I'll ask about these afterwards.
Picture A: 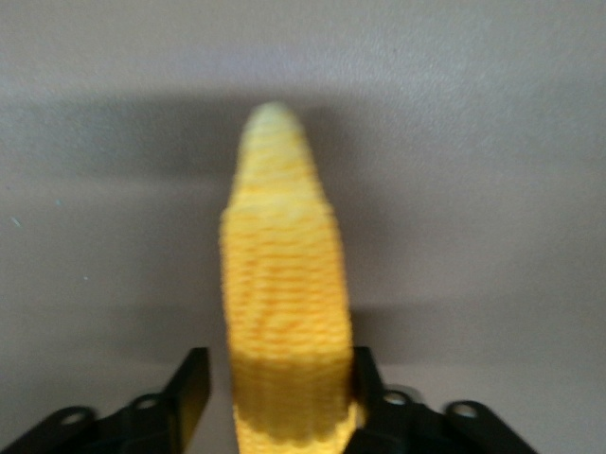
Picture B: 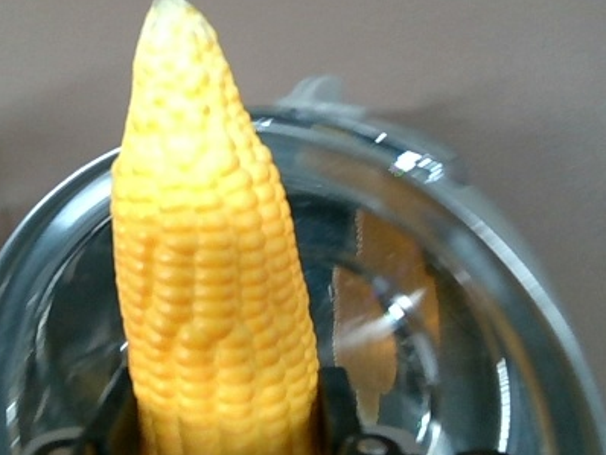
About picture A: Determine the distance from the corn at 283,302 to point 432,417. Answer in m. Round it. 0.06 meters
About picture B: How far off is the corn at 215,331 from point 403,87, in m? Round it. 0.22 meters
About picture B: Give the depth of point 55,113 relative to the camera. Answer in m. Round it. 0.37 meters
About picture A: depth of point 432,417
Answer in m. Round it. 0.11 meters
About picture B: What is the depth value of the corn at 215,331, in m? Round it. 0.13 meters
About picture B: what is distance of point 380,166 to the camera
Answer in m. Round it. 0.17 meters
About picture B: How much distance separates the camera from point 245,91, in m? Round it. 0.33 meters
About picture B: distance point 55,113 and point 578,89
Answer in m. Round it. 0.30 meters
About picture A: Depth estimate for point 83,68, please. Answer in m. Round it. 0.13 meters
